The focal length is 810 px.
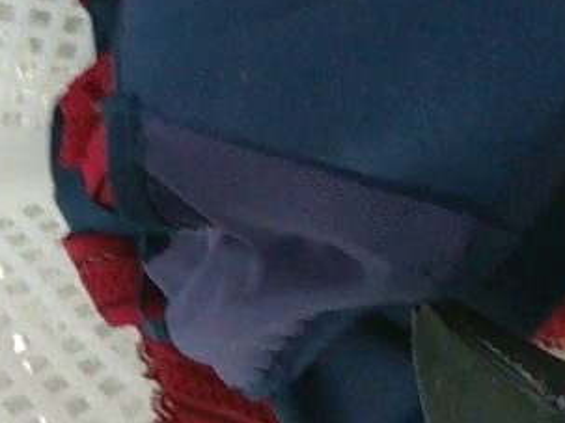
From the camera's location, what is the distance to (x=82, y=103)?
0.741 feet

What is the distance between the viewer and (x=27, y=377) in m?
0.240

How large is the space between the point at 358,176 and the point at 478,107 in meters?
0.022

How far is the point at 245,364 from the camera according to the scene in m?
0.181

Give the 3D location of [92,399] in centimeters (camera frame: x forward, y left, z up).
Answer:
(24.0, 5.8, -5.7)

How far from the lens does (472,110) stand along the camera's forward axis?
0.416 feet

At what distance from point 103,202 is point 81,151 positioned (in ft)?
0.055

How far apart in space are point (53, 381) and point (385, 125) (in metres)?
0.154

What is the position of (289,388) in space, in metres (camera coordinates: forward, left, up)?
(0.184, -0.001, -0.040)

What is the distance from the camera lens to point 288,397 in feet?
0.600

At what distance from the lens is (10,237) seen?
0.283 metres

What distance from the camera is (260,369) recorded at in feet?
0.593

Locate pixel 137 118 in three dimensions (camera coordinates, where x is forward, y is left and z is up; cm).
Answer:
(14.8, 2.7, 1.7)

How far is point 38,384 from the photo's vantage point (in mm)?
239

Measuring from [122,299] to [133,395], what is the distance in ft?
0.099

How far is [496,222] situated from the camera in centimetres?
13.4

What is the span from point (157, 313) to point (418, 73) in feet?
0.426

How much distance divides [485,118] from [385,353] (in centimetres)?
6.8
